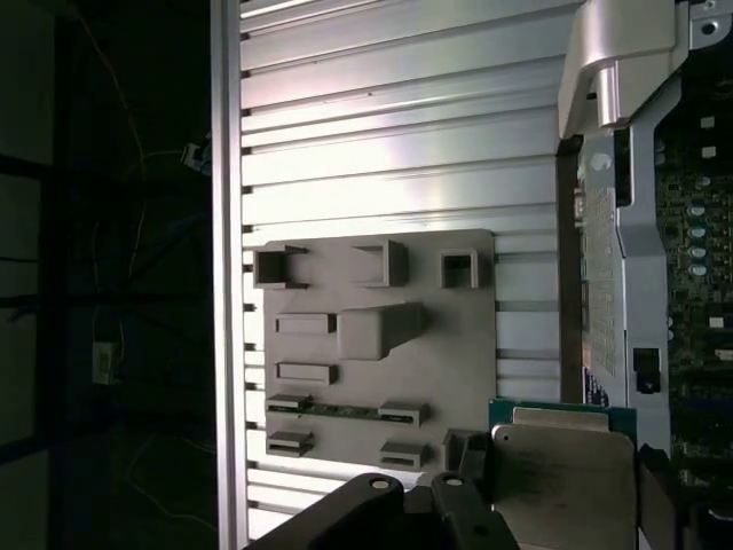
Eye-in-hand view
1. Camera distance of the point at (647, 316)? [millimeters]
186
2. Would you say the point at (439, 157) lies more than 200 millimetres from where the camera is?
Yes
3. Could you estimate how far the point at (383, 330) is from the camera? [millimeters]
242
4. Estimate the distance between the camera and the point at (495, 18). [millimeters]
343
